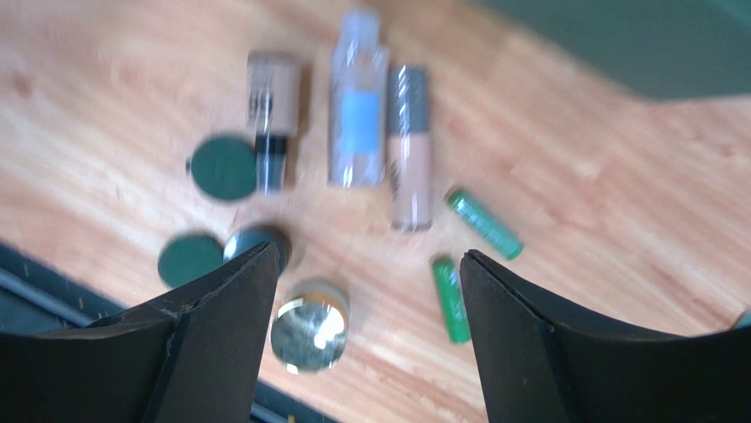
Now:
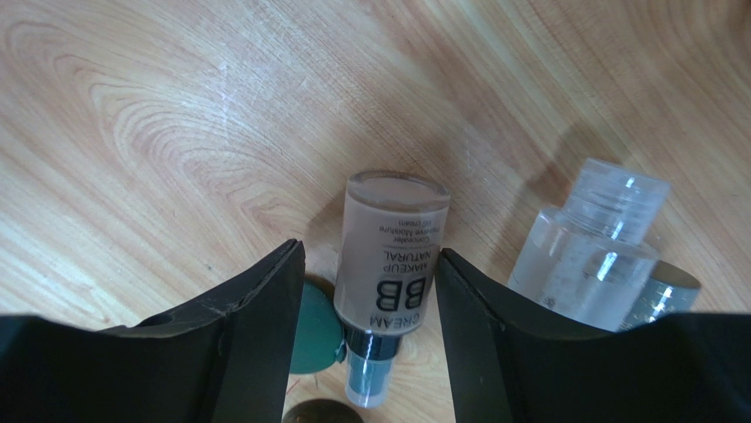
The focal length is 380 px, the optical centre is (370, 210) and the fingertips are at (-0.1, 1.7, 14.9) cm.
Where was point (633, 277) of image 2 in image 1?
[374, 61]
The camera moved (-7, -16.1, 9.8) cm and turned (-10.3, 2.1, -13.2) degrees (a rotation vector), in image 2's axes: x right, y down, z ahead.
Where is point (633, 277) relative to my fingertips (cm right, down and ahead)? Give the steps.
Same point in image 1: (374, 61)
Lens distortion: small
Without the rotation = (374, 61) rotated by (10.3, -2.1, 13.2) degrees = (405, -20)
Disparity in y = -20 - 277 = -297 px
Pixels from centre = -20 - 210 = -230 px
Depth = (focal length * move down - pixels from centre * move ahead) / disparity = (380 * (-16.1) - (-230) * 9.8) / (-297) = (-6118 - (-2254)) / (-297) = -3864 / (-297) = 13.0 cm
Right of the camera = (x - centre x) * depth / focal length = (633 - 370) * 13.0 / 380 = 9.0 cm
Down from the camera = (y - centre y) * depth / focal length = (277 - 210) * 13.0 / 380 = 2.3 cm
Offset = (right, down, depth) - fingertips = (9.0, 2.3, 13.0) - (-0.1, 1.7, 14.9) = (9.1, 0.6, -1.9) cm
Would closing now pinch that exact spot? no
